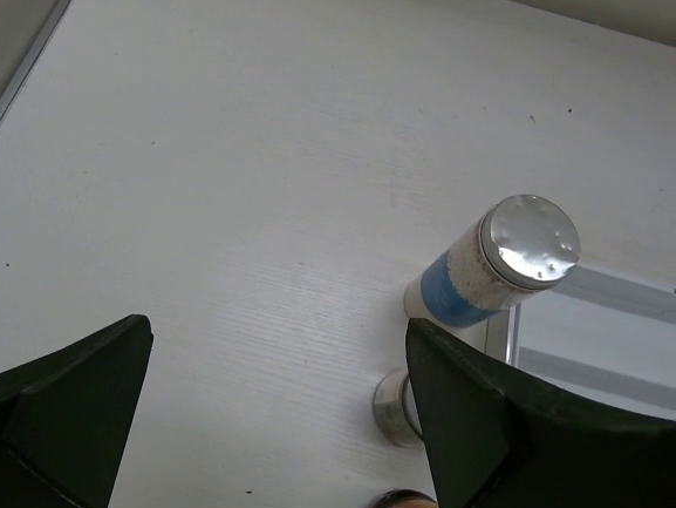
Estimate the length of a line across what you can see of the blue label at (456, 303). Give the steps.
Actual size ≈ 5.4 cm
Edges: (427, 268), (474, 324)
Size in pixels = √((474 − 427)² + (324 − 268)²) = 73 px
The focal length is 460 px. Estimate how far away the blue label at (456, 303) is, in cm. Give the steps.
Distance from the camera = focal length × actual size / size in pixels = 460 × 5.4 / 73 = 34.0 cm
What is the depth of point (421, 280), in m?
0.37
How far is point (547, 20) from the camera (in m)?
0.54
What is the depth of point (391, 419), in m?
0.33
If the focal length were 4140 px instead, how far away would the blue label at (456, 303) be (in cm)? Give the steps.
Distance from the camera = focal length × actual size / size in pixels = 4140 × 5.4 / 73 = 306.2 cm
